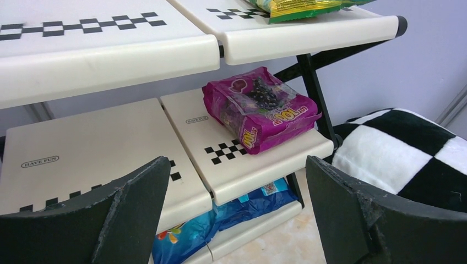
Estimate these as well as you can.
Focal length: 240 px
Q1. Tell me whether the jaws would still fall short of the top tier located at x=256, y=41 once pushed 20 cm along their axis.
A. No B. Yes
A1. A

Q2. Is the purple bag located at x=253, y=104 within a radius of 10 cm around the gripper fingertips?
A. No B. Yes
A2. A

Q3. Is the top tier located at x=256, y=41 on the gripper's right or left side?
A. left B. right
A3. B

